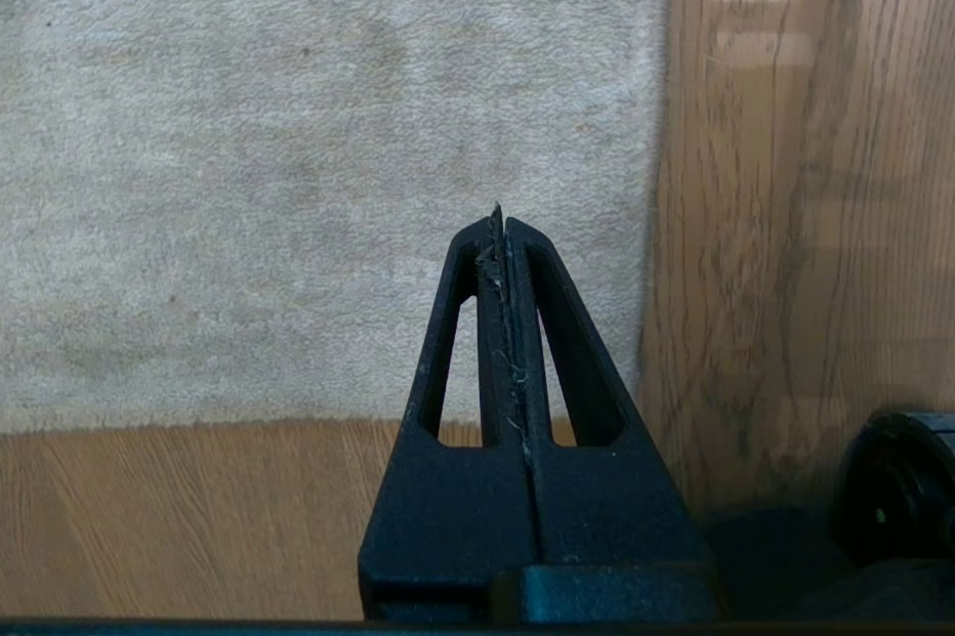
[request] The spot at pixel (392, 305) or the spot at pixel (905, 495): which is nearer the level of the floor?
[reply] the spot at pixel (392, 305)
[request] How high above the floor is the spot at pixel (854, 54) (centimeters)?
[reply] 0.0 cm
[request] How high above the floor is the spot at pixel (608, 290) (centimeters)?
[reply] 1.6 cm
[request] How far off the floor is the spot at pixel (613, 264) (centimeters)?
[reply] 1.6 cm
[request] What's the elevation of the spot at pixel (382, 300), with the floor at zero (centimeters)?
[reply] 1.5 cm
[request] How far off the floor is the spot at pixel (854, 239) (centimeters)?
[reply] 0.0 cm
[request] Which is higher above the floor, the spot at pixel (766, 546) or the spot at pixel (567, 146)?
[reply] the spot at pixel (766, 546)
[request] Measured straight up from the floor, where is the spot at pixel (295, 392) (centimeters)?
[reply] 1.6 cm
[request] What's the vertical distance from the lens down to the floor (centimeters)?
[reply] 45.0 cm
